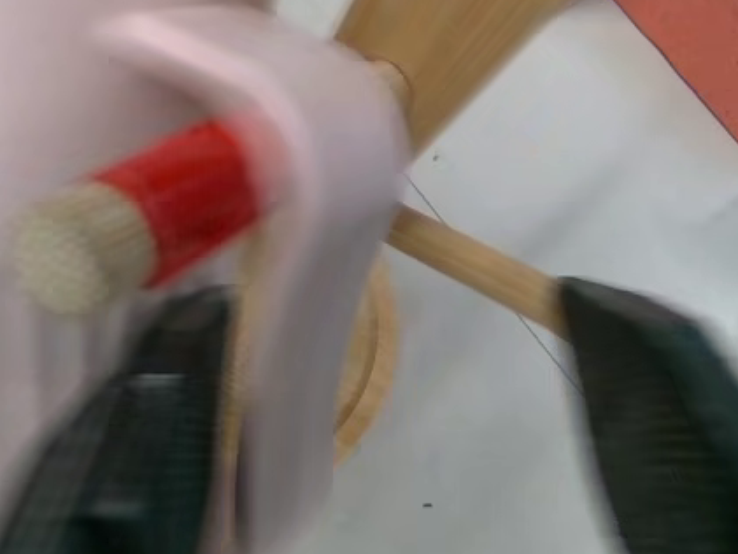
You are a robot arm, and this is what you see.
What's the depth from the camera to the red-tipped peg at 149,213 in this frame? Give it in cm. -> About 6.1 centimeters.
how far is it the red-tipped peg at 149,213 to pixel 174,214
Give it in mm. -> About 2 millimeters.
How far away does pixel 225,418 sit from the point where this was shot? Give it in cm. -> About 8.7 centimeters.
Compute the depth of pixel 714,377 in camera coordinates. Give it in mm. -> About 74 millimeters.
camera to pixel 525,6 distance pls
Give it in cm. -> About 9.8 centimeters.
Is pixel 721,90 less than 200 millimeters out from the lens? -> No.
